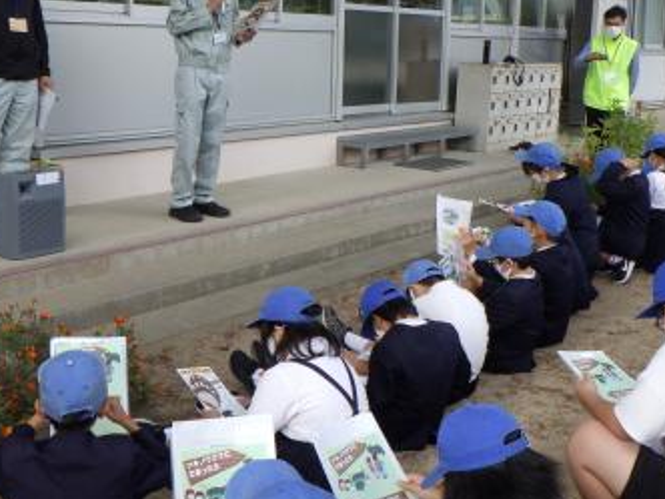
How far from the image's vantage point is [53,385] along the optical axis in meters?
2.48

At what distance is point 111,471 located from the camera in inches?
99.7

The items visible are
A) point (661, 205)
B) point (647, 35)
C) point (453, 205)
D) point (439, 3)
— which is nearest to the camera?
point (453, 205)

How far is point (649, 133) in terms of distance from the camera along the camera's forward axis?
26.6 ft

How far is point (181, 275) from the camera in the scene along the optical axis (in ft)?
16.4

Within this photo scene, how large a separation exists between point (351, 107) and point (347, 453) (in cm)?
626

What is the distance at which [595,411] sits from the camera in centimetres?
298

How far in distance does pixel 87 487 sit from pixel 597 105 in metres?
7.41

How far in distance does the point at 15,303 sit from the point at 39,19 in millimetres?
1719

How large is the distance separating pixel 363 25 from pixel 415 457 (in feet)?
18.9

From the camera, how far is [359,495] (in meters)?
2.69

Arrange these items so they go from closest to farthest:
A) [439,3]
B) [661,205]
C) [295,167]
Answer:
[661,205] < [295,167] < [439,3]

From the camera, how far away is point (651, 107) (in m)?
14.8

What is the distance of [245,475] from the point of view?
2015mm

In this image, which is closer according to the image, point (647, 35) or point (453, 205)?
point (453, 205)

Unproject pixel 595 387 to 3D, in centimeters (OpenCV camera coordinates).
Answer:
(91, 47, 321)

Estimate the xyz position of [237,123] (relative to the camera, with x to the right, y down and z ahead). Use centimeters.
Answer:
(-77, -102, 736)

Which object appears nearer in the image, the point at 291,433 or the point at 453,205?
the point at 291,433

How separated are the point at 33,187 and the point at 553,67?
23.2 ft

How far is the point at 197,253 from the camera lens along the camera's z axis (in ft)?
17.9

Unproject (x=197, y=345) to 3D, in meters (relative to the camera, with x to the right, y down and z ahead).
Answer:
(-0.68, 0.48, 4.60)

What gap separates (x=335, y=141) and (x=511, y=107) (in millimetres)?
2504

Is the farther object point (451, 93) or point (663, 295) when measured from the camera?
point (451, 93)
